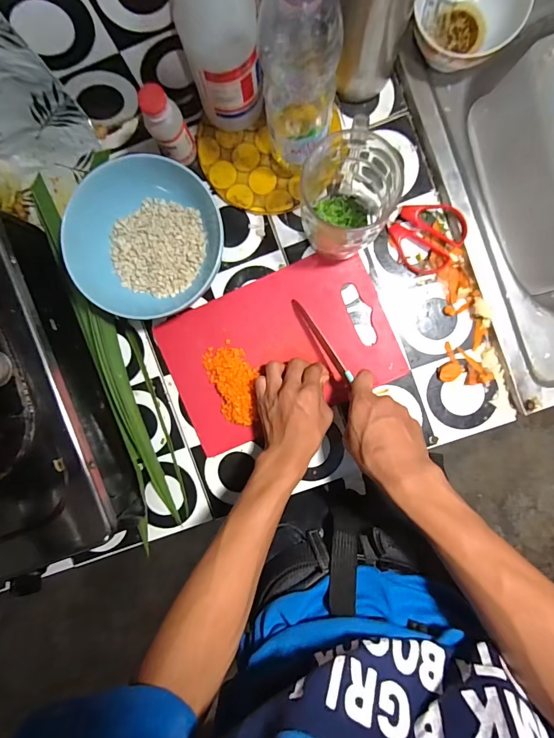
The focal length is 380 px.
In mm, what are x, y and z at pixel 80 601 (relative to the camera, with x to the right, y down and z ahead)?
(-630, 745, 1225)

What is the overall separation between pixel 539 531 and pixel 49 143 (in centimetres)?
155.7

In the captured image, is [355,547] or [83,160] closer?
[355,547]

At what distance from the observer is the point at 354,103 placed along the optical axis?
18.06 inches

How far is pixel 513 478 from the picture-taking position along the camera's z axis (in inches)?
48.57

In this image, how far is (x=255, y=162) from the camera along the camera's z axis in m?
0.466

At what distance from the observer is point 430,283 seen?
46.8cm

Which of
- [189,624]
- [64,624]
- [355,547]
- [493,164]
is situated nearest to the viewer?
[189,624]

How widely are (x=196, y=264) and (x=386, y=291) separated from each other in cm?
23.6

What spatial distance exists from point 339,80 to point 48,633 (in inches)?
63.70

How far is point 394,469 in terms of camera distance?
1.160 ft

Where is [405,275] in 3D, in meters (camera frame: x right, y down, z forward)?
(0.158, -0.115, 0.471)

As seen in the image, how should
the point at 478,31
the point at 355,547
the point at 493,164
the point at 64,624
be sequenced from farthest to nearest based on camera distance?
the point at 64,624
the point at 493,164
the point at 478,31
the point at 355,547

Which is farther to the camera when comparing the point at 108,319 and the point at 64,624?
the point at 64,624

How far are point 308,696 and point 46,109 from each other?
1.948ft

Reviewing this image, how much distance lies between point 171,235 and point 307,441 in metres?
0.285

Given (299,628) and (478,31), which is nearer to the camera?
(299,628)

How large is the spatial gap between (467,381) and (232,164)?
0.390m

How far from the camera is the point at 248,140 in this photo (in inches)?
18.31

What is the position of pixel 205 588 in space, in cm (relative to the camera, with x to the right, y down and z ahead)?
(-6.1, 18.8, 32.8)

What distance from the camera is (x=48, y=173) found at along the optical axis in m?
0.484

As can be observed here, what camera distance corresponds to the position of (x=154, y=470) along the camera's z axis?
48.3 centimetres

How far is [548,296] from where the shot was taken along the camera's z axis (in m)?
0.546
